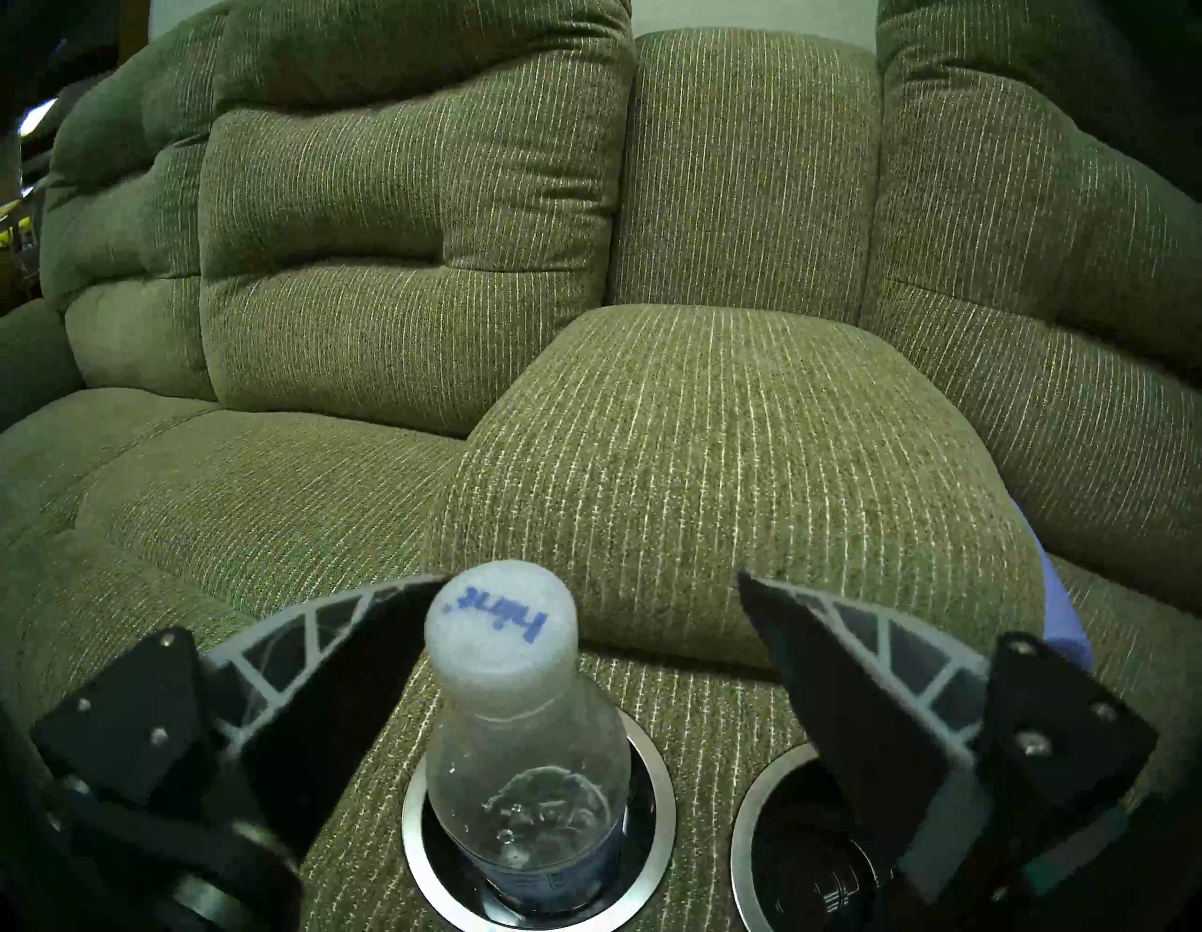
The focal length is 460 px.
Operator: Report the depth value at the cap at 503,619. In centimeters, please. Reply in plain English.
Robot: From the viewpoint of this photo, the cap at 503,619 is 9.7cm away.
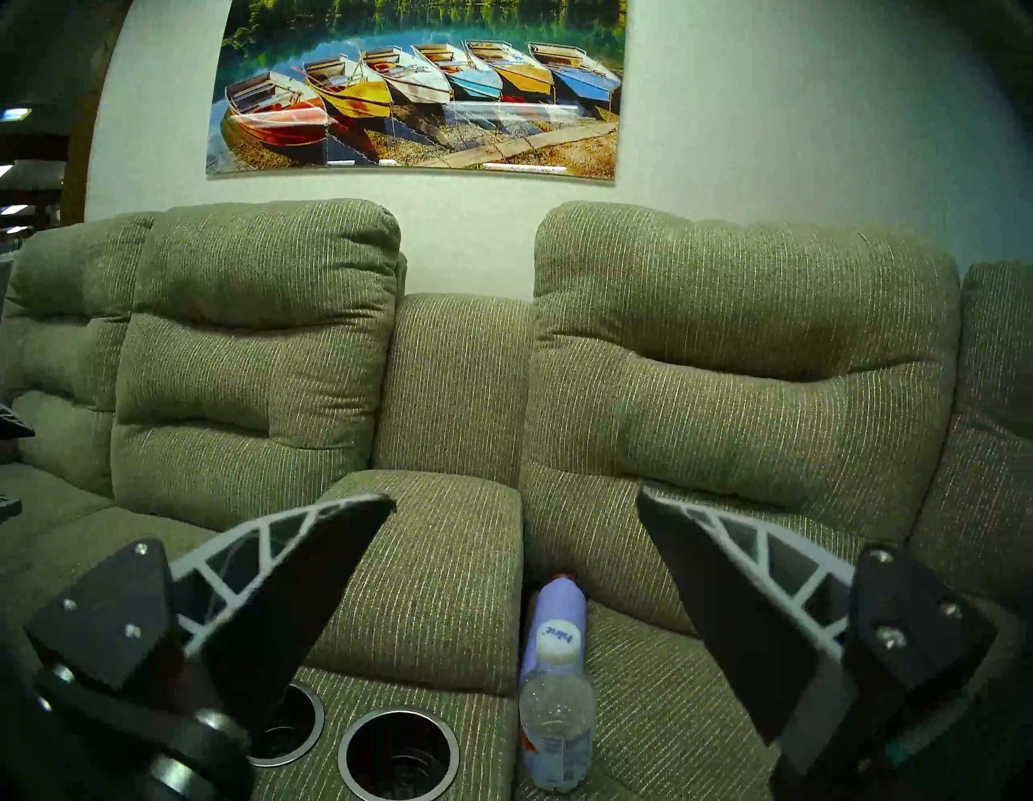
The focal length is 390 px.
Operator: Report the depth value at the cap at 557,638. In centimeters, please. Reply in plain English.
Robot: From the viewpoint of this photo, the cap at 557,638 is 28.3cm away.
